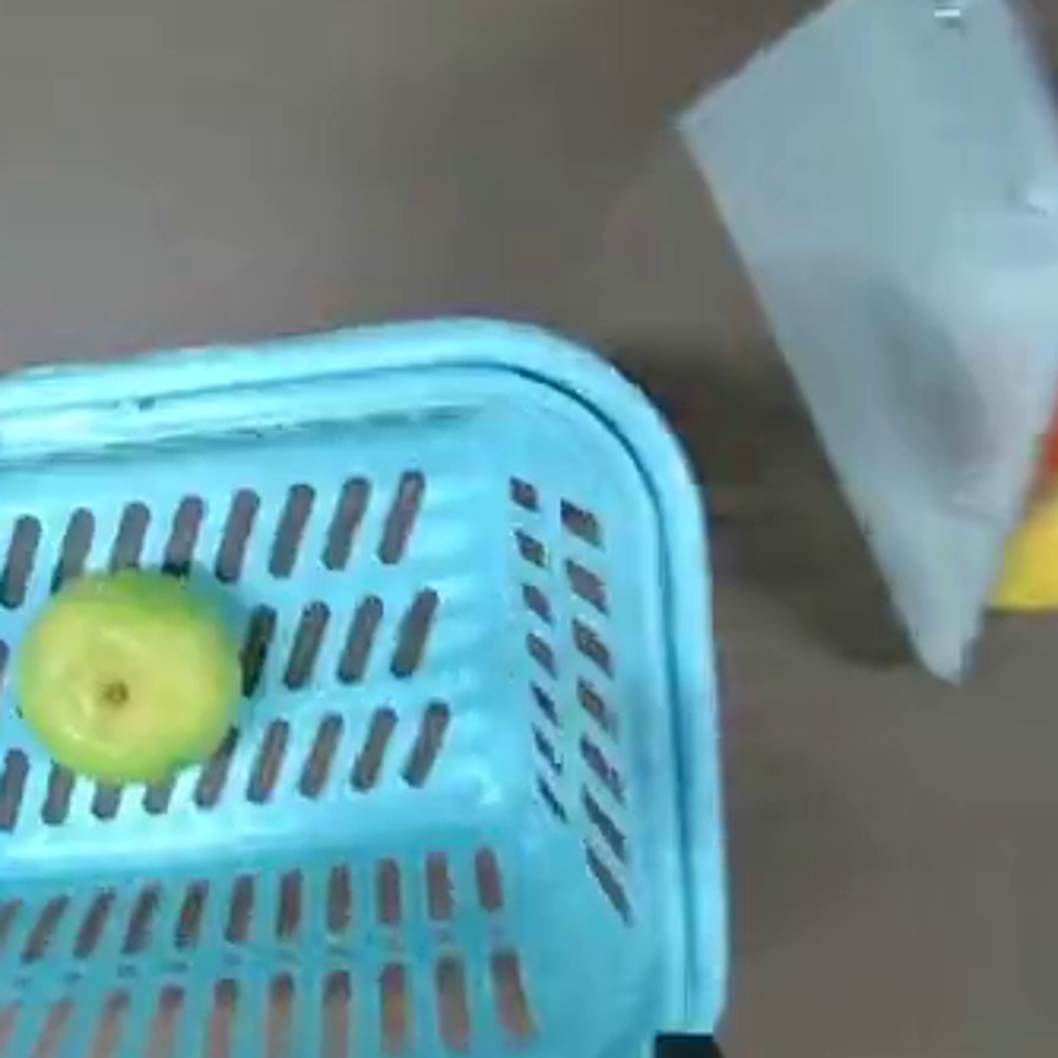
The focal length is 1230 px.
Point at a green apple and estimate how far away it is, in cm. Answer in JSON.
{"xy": [125, 676], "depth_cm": 43.4}
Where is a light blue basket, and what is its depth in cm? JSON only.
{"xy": [106, 403], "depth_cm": 30.0}
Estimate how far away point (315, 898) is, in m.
0.475
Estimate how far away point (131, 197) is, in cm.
45.8
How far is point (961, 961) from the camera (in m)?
0.529
